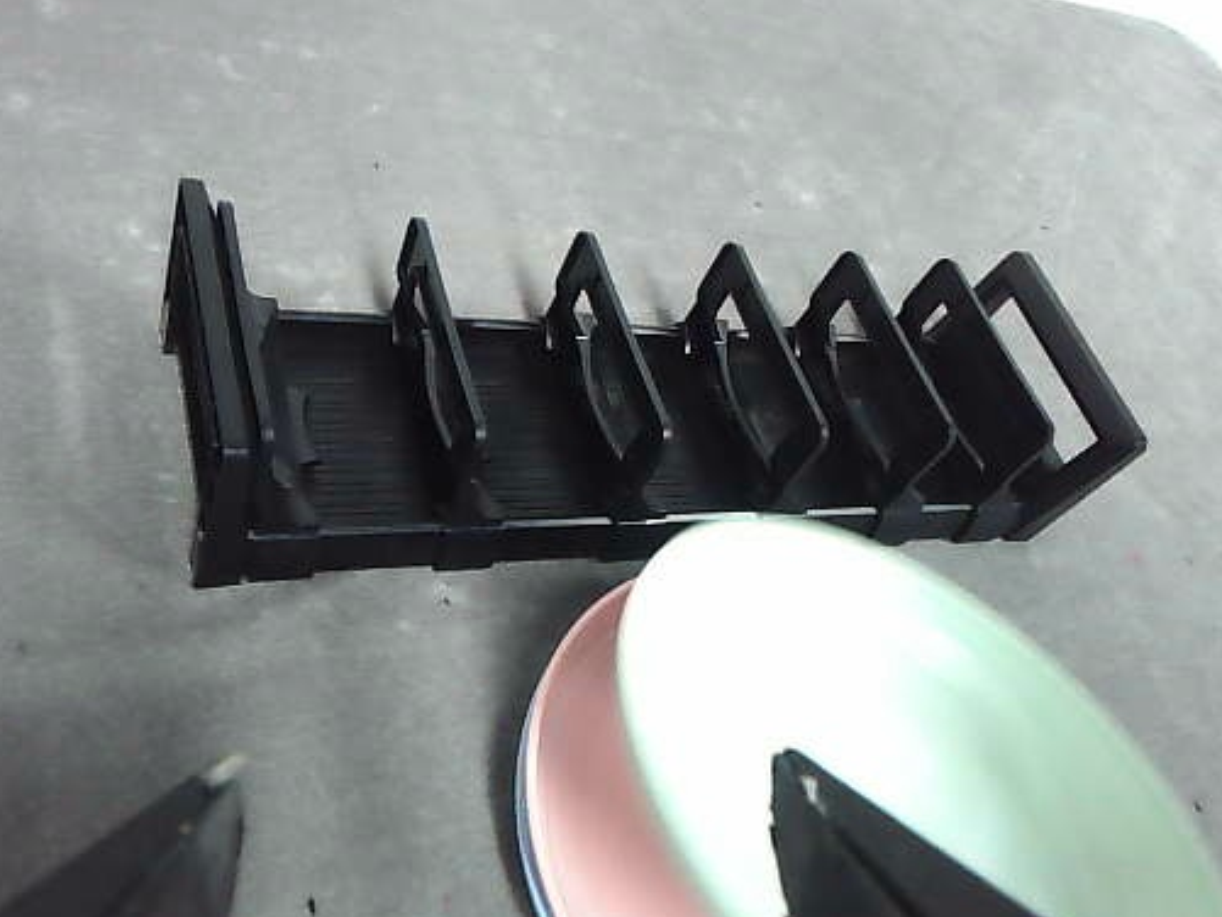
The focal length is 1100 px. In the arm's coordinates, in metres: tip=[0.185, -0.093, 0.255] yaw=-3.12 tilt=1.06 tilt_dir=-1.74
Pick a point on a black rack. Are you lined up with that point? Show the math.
Black rack: pixel (640, 415)
Going straight down, the gripper lands: below the picture
Error right in the picture ≈ 0.100 m
Error up in the picture ≈ 0.230 m
Picture right, in the arm's axes = (cos(yaw), sin(yaw)) = (cos(-3.12), sin(-3.12)) = (-1.000, -0.022)
Picture up, in the arm's axes = (-sin(yaw), cos(yaw)) = (0.022, -1.000)
Move = error right × picture right + error up × picture up = 0.100 × (-1.000, -0.022) + 0.230 × (0.022, -1.000) = (-0.095, -0.232) m
Target = tip + move = (0.185, -0.093) + (-0.095, -0.232) = (0.090, -0.325) m
Distance to move = √((-0.095)² + (-0.232)²) = 0.251 m
Lined up (within 0.02 m)? 0.251 ≥ 0.02, so no
